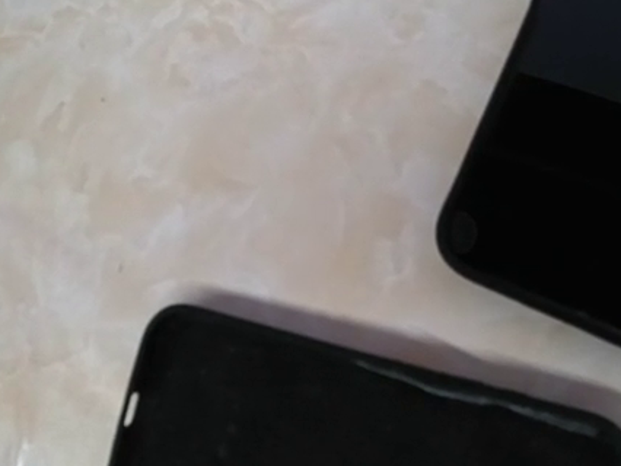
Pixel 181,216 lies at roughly 24.9 cm from the camera.
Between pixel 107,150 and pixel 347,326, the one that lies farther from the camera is pixel 107,150.
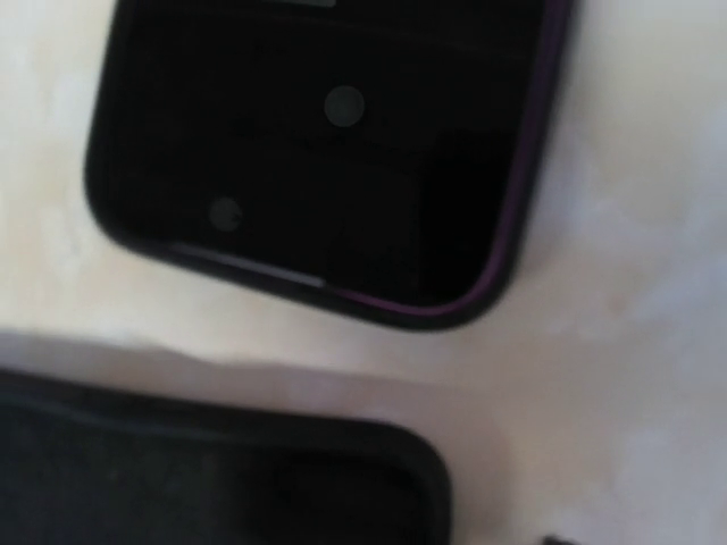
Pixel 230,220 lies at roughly 9.3 cm from the camera.
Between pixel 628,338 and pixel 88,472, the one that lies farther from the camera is pixel 88,472.
